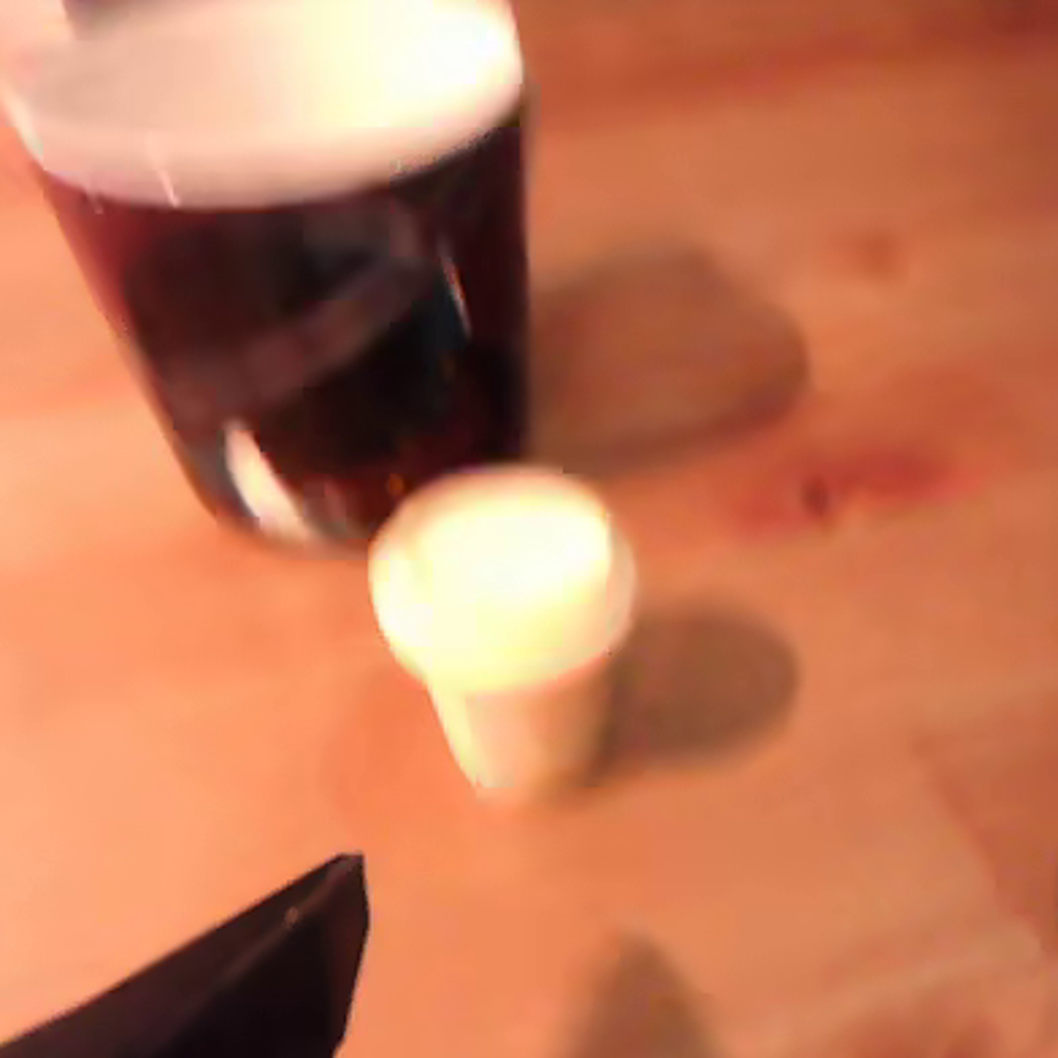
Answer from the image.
Input: What does the cream coffee capsule at 501,618 measure across, in meters? Number only.
Output: 0.034
Input: How far away from the viewer does the cream coffee capsule at 501,618 sit, in meters? Number only.
Output: 0.160
